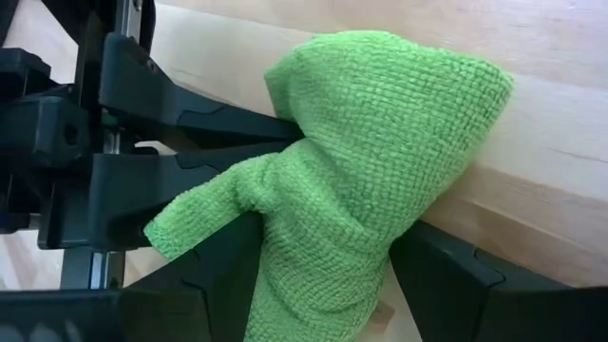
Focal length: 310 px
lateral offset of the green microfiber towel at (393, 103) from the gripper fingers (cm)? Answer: right 1.3 cm
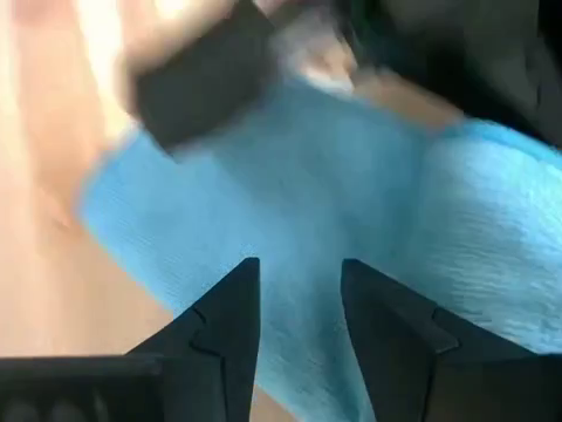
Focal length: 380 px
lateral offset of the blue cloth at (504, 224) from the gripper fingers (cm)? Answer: right 4.4 cm
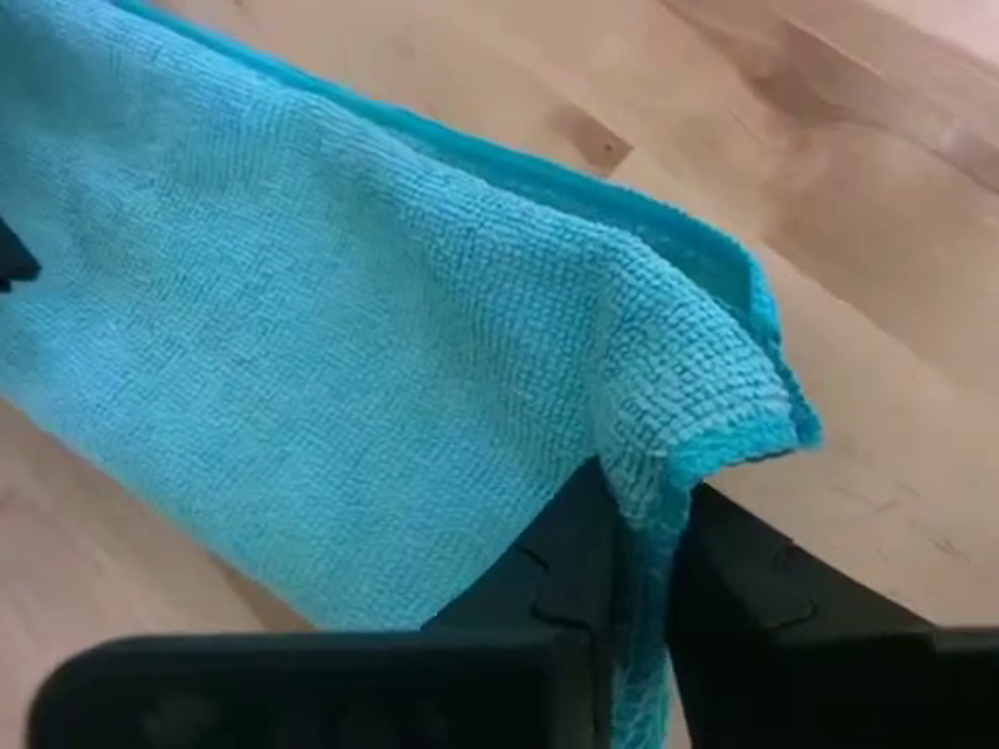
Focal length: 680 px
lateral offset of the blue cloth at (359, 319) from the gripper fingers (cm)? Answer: left 5.7 cm
